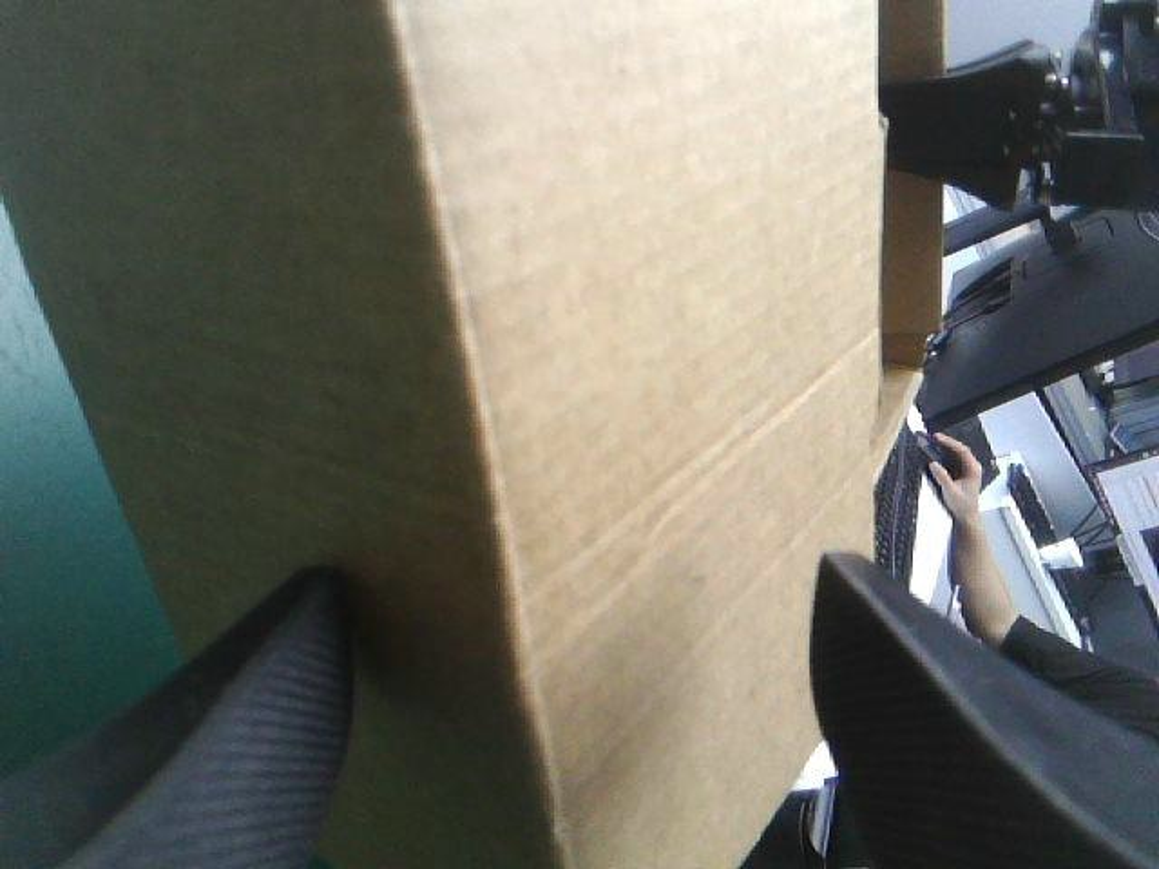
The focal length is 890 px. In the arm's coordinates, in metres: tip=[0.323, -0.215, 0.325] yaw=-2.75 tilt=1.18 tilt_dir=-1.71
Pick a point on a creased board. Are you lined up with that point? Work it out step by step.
Creased board: at (634, 362)
Spot straight below the gripper: (584, 625)
Gap right in the picture ≈ -0.009 m (measured parallel to the ground, though from here the point appears right of the landing spot)
Gap up in the picture ≈ 0.030 m
Picture right, in the arm's axes = (cos(yaw), sin(yaw)) = (cos(-2.75), sin(-2.75)) = (-0.924, -0.382)
Picture up, in the arm's axes = (-sin(yaw), cos(yaw)) = (0.382, -0.924)
Move = gap right * picture right + gap up * picture up = -0.009 * (-0.924, -0.382) + 0.030 * (0.382, -0.924) = (0.020, -0.024) m
Target = tip + move = (0.323, -0.215) + (0.020, -0.024) = (0.343, -0.239) m
Distance to move = sqrt(0.020^2 + (-0.024)^2) = 0.031 m
Lined up (within 0.02 m)? 0.031 >= 0.02, so no
